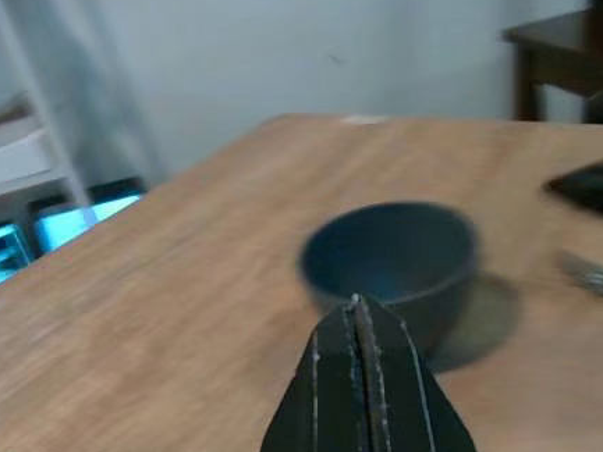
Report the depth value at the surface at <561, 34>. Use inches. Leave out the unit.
33.3
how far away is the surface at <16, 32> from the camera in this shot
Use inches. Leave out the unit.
35.4
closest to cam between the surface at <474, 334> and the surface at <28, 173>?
surface at <474, 334>
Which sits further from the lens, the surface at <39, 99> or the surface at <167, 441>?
surface at <39, 99>
